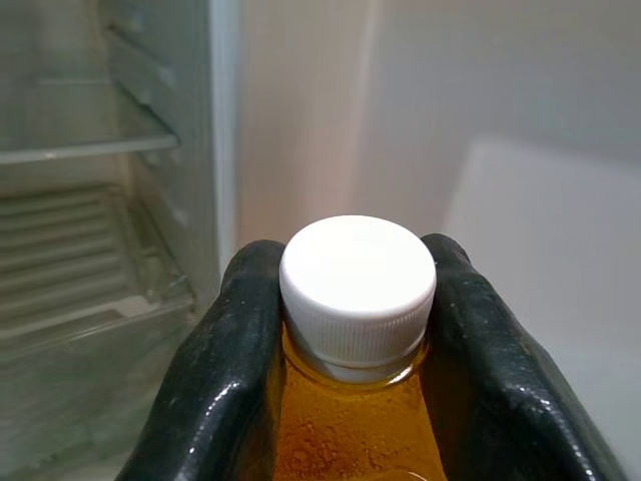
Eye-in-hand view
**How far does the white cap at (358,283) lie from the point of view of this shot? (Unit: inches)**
2.6

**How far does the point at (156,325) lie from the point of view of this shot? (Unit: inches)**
16.6

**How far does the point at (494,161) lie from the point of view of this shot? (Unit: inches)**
7.0

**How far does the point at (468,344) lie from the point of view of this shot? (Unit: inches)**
2.4

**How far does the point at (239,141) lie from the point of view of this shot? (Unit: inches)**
10.1

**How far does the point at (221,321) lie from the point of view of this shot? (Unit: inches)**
2.5

